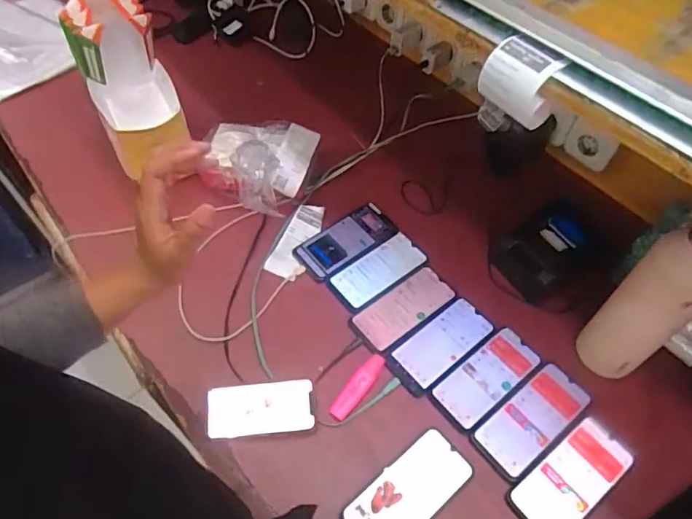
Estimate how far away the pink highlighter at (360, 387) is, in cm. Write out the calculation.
Opposite edges: (380, 355), (333, 418)
Physical size across the view ≈ 10.9 cm
Size in pixels = sqrt((380 - 333)^2 + (418 - 355)^2) = 79 px
Focal length ≈ 510 px
Depth = focal length * physical size / size in pixels = 510 * 10.9 / 79 = 70.4 cm
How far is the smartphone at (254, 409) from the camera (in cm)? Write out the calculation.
Opposite edges: (207, 415), (310, 404)
Physical size across the view ≈ 14.2 cm
Size in pixels = sqrt((310 - 207)^2 + (415 - 404)^2) = 104 px
Depth = focal length * physical size / size in pixels = 510 * 14.2 / 104 = 69.6 cm
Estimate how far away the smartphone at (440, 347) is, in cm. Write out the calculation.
Opposite edges: (401, 382), (479, 312)
Physical size across the view ≈ 15.4 cm
Size in pixels = sqrt((479 - 401)^2 + (382 - 312)^2) = 105 px
Depth = focal length * physical size / size in pixels = 510 * 15.4 / 105 = 74.8 cm
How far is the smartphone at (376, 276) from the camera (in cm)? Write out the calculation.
Opposite edges: (338, 298), (415, 245)
Physical size across the view ≈ 15.0 cm
Size in pixels = sqrt((415 - 338)^2 + (298 - 245)^2) = 93 px
Depth = focal length * physical size / size in pixels = 510 * 15.0 / 93 = 82.3 cm
